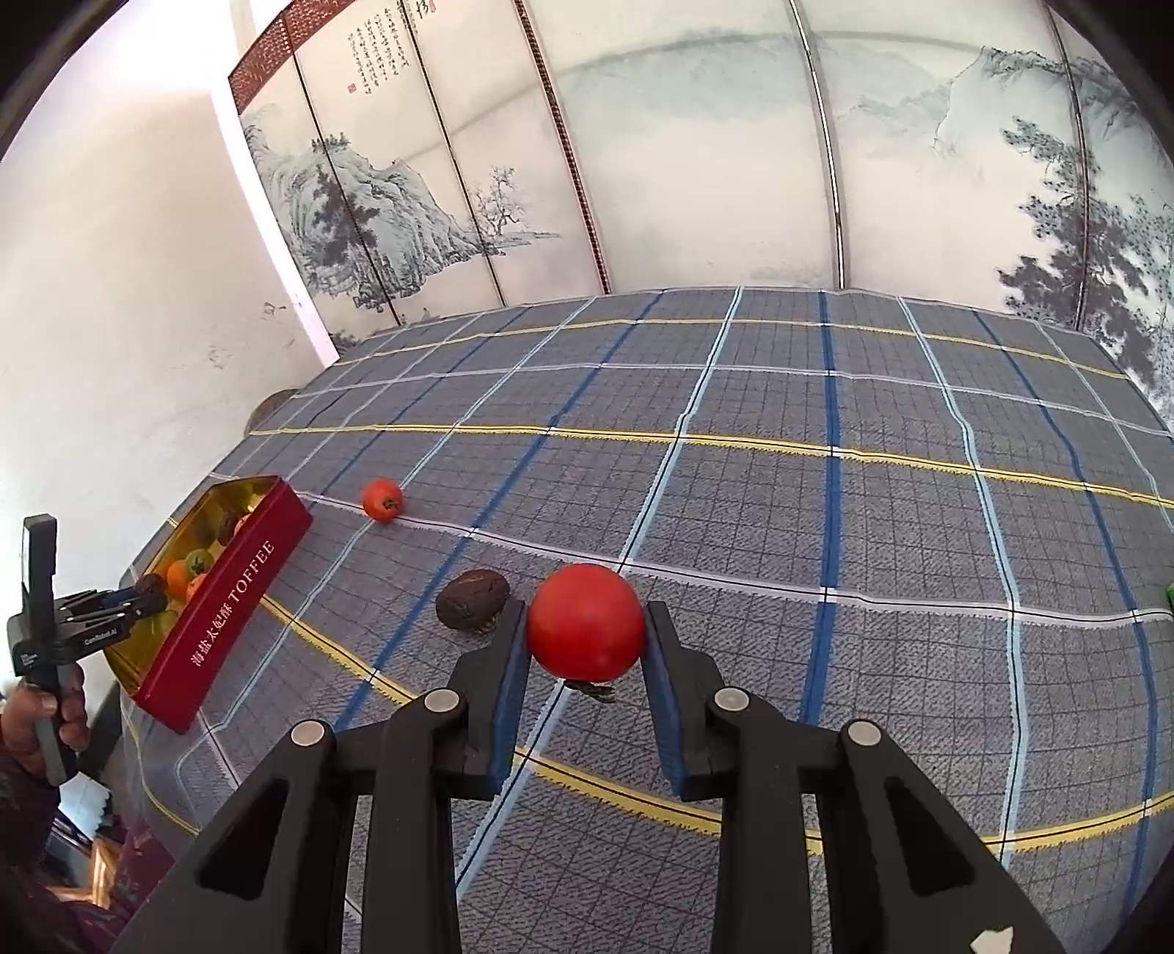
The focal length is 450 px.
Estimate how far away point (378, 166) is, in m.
1.04
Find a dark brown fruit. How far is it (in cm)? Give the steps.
Position in the image: (470, 604)
Edge pixels: (456, 630), (486, 569)
Size in the image = √((486 - 456)² + (630 - 569)²) = 68 px
Actual size ≈ 3.4 cm
Depth = focal length × actual size / size in the image = 450 × 3.4 / 68 = 22.5 cm
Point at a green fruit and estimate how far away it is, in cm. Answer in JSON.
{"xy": [197, 561], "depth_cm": 31.3}
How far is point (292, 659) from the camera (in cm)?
23.7
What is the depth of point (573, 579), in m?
0.12
